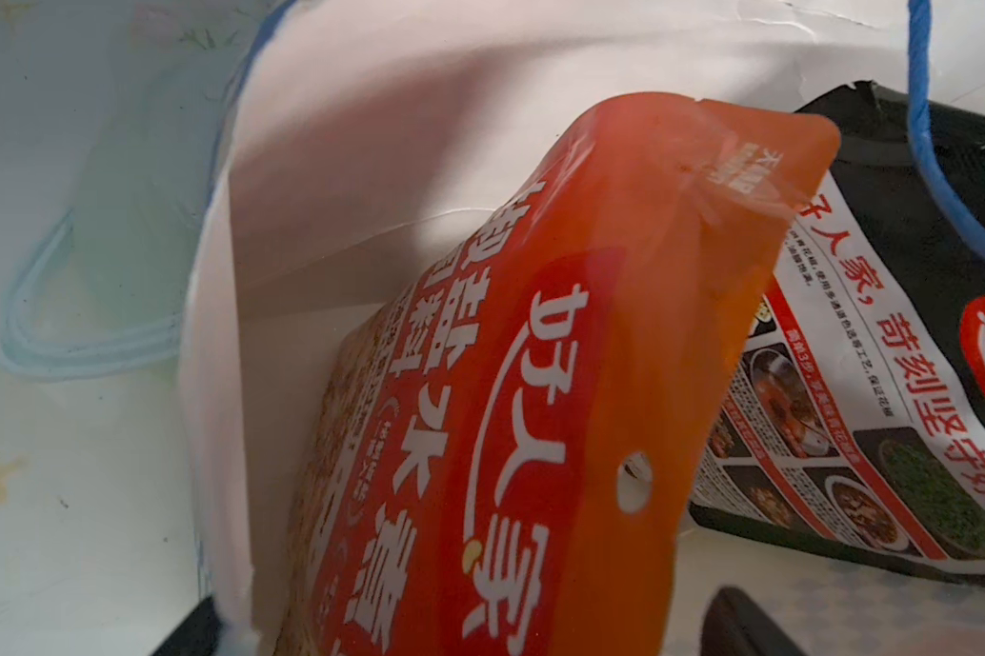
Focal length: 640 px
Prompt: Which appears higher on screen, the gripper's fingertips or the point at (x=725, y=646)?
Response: The gripper's fingertips are higher in the frame.

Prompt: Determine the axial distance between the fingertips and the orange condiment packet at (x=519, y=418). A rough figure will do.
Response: Still 2 cm.

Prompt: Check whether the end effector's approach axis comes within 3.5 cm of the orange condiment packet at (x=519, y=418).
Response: Yes

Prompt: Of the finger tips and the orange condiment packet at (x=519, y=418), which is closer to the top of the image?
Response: The orange condiment packet at (x=519, y=418) is nearer the top of the image than the finger tips.

